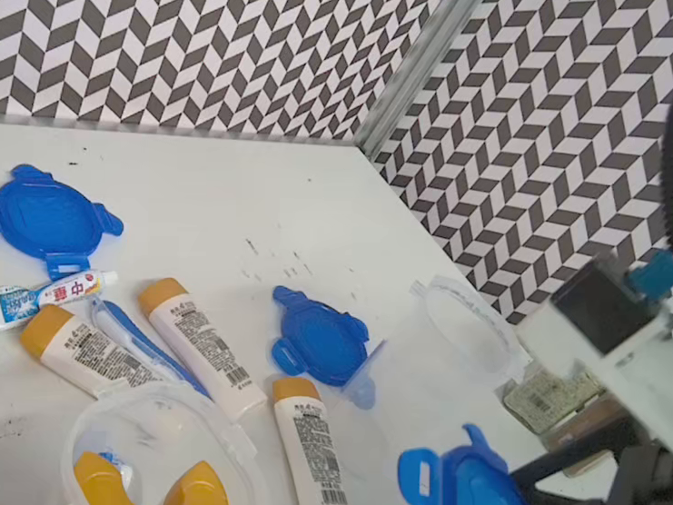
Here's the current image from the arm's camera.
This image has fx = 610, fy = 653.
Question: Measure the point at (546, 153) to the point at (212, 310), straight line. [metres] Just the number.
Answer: 0.477

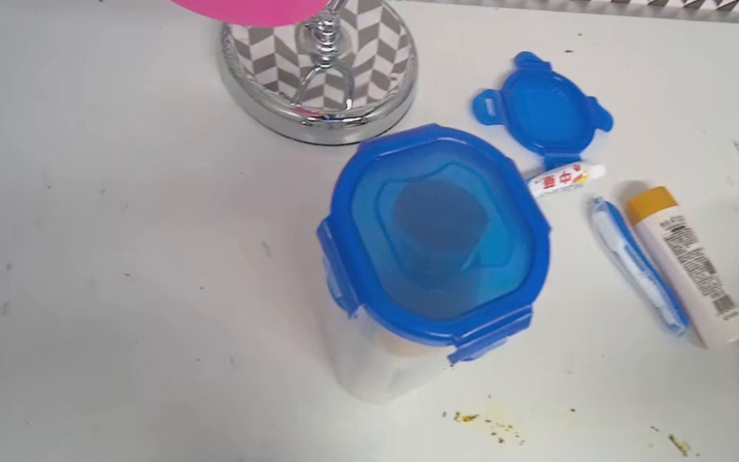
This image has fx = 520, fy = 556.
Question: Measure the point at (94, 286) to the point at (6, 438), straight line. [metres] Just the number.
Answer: 0.076

